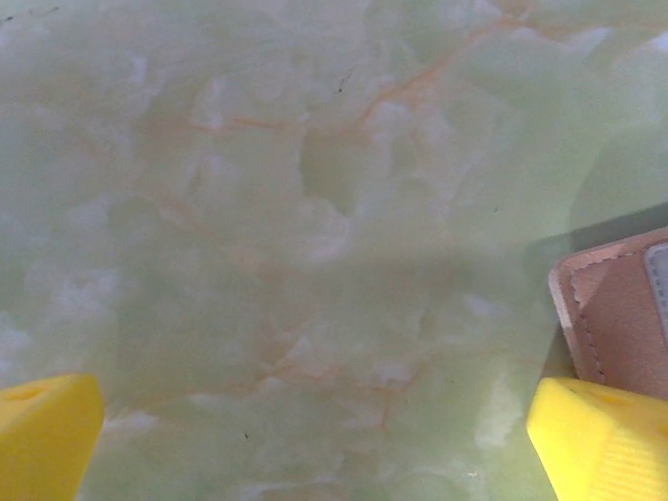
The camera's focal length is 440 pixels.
### Vertically, in the gripper's view, how far is the card holder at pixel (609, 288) from the jaws' center line? Answer in millimeters.
up 16 mm

### My fingers vs the card holder: how far apart, left to right?
Options: left 63 mm | right 63 mm
right 63 mm

### How far ahead of the fingertips, along the gripper's axis, is the card holder? Answer in millimeters.
9 mm

